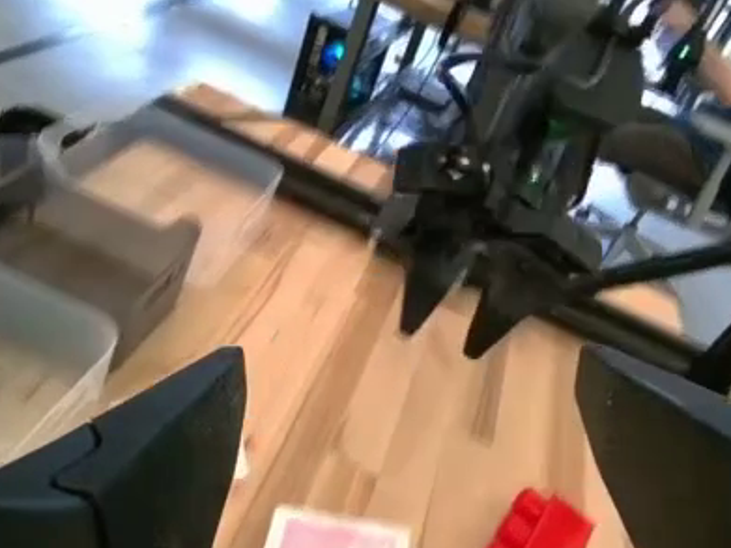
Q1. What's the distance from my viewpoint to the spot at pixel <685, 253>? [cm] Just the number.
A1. 62.5

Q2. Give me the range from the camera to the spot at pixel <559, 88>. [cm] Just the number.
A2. 36.9

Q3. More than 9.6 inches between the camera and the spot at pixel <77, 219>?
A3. Yes

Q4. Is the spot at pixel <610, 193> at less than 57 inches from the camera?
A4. No

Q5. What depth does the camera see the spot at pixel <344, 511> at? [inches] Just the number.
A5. 17.5

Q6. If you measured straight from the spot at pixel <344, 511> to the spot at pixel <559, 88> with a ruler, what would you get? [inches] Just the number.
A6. 12.8

